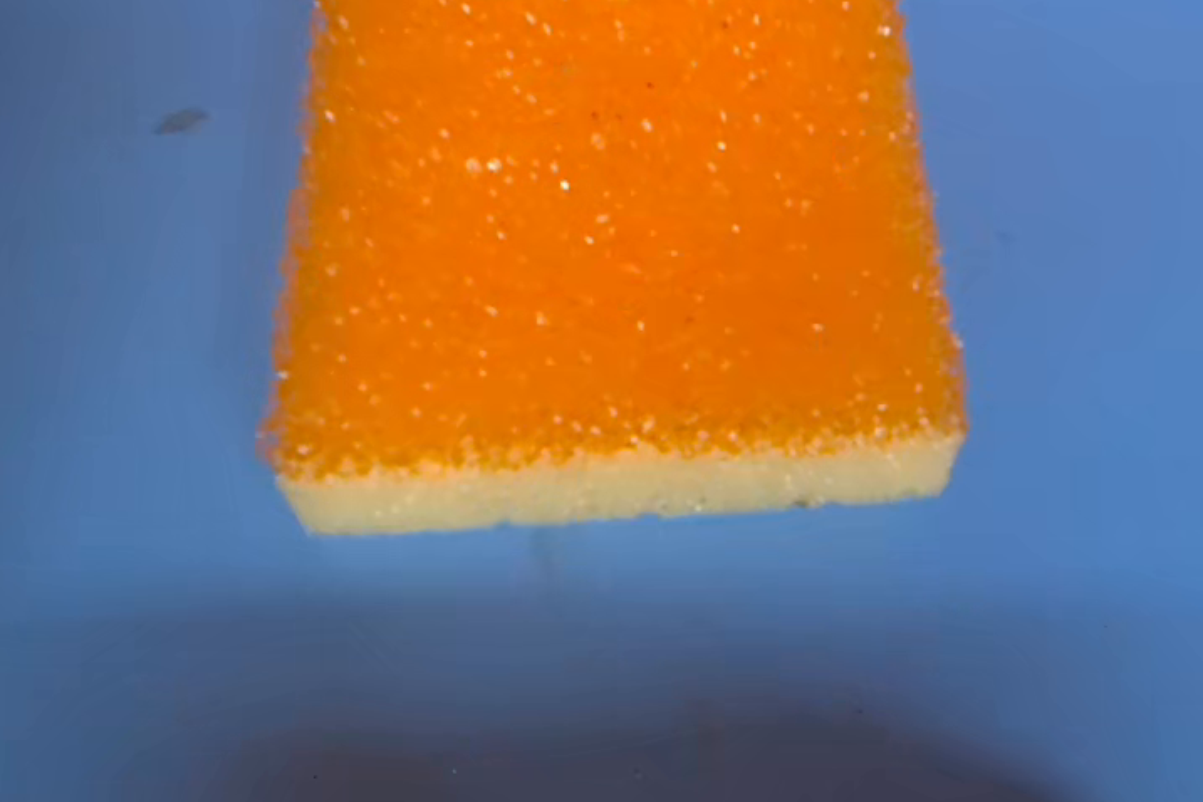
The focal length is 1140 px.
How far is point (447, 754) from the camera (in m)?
0.115
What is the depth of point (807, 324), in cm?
11.3
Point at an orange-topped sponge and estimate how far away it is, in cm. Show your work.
Pixel: (613, 83)
Opposite edges: (306, 107), (910, 79)
Apparent size = √((910 − 306)² + (107 − 79)²) = 605 px
Actual size ≈ 6.7 cm
Depth = focal length × actual size / apparent size = 1140 × 6.7 / 605 = 12.6 cm
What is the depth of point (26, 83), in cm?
15.4
